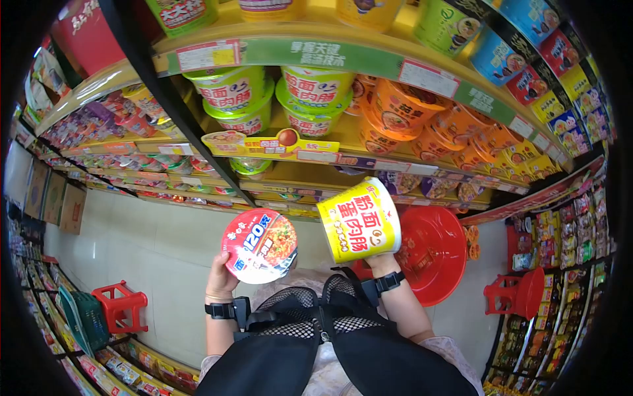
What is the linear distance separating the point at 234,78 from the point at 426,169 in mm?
469

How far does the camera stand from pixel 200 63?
0.195 m

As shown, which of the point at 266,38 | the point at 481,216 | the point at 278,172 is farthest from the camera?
the point at 481,216

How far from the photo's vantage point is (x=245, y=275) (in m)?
0.322

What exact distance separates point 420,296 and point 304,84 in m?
1.063

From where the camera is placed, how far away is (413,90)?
243 mm

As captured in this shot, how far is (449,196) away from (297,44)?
0.820 meters

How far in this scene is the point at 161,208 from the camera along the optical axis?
4.467ft

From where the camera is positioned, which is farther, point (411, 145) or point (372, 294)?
point (411, 145)

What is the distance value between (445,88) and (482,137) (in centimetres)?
24.4

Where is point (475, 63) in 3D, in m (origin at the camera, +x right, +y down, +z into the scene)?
(0.250, -0.196, 0.190)

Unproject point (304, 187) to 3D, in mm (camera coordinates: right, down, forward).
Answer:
(-30, -8, 692)

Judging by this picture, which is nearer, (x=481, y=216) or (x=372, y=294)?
(x=372, y=294)

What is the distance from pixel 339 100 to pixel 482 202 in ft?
3.038

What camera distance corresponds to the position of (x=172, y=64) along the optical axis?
0.187 metres

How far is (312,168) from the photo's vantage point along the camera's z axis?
2.197ft

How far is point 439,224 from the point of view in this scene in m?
1.006

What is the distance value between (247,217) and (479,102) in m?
0.458

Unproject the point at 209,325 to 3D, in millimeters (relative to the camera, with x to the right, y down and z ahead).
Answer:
(-213, 278, 305)

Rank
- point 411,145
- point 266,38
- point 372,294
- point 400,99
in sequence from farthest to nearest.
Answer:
point 411,145 → point 372,294 → point 400,99 → point 266,38

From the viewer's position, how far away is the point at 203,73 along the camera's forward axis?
216 mm

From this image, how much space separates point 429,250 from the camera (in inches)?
38.13
